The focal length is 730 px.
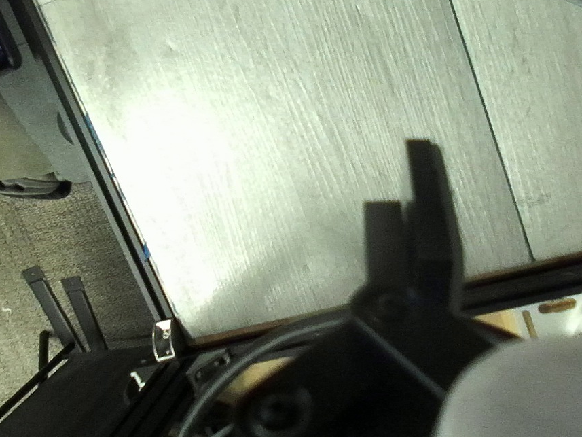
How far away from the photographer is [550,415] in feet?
0.25

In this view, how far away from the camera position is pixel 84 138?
24.36 inches

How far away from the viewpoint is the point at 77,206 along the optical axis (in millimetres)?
1737

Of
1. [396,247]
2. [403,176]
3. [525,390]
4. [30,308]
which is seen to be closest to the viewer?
[525,390]

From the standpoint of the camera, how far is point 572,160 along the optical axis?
506mm

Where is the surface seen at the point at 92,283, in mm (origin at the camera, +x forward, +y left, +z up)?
(1813, 468, -150)

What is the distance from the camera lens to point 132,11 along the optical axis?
560 millimetres

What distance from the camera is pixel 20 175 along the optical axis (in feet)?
3.23

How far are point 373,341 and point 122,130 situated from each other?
0.53 m

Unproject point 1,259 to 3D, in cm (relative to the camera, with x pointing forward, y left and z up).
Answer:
(186.9, 70.1, -9.5)

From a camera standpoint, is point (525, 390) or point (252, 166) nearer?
point (525, 390)

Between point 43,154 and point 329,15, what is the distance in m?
0.52

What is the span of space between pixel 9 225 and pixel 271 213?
4.563ft

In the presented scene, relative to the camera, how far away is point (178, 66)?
56.7cm

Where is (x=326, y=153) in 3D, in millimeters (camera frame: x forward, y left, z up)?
(559, -28, 50)

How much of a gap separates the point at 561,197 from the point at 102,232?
1377 mm

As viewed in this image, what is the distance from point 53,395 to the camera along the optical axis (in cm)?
167.5

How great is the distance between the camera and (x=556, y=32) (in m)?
0.47

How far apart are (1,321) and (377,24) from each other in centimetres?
168.5

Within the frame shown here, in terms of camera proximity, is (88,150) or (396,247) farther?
(88,150)

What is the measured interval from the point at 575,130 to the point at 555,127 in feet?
0.05

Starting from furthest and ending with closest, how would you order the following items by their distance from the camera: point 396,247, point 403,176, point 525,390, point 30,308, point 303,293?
point 30,308, point 303,293, point 403,176, point 396,247, point 525,390
